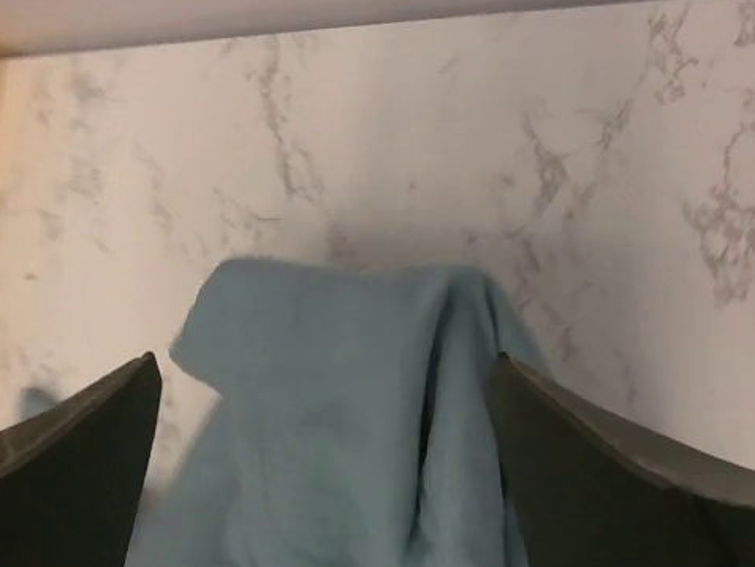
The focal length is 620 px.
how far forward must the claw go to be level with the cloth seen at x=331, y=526 about 2.1 centimetres
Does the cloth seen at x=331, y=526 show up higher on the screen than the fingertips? no
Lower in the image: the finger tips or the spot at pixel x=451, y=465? the spot at pixel x=451, y=465
